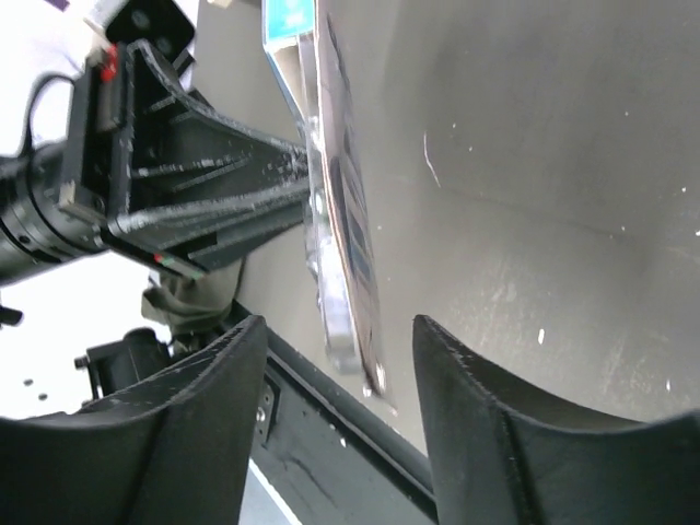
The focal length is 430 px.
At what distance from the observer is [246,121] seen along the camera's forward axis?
0.48 m

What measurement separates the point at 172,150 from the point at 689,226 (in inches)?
9.21

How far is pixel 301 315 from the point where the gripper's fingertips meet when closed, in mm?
267

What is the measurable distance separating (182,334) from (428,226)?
13.46 inches

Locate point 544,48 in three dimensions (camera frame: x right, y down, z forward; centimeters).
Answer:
(10.8, -12.1, 23.6)

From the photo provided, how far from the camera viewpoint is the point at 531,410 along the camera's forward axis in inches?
2.85

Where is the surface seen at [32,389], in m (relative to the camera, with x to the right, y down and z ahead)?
(-0.282, 0.110, 0.377)

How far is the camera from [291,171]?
165 mm

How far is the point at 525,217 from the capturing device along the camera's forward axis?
0.810ft

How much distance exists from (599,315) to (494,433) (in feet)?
0.60

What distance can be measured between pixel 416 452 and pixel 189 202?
0.799 ft

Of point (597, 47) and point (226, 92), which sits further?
point (226, 92)

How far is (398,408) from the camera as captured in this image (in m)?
0.32

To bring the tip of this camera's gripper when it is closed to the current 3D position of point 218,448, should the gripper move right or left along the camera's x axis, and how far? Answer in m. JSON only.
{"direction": "left", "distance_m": 0.025}

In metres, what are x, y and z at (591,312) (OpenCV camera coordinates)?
(0.126, 0.024, 0.222)

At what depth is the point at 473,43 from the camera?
0.880 ft

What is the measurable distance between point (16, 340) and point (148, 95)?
618 millimetres

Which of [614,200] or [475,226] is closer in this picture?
[614,200]

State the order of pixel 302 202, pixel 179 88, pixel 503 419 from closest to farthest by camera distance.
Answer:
1. pixel 503 419
2. pixel 302 202
3. pixel 179 88

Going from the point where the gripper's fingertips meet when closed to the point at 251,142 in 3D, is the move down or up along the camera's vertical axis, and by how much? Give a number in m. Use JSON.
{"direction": "up", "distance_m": 0.071}

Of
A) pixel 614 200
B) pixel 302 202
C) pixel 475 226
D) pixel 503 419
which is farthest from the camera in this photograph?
pixel 475 226

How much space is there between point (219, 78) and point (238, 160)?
1.350 feet

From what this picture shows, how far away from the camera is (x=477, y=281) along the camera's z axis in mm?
271

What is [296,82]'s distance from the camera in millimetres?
147

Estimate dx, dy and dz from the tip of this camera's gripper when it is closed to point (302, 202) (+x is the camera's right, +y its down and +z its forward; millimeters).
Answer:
(-15, -45, 18)

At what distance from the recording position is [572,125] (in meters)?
0.23
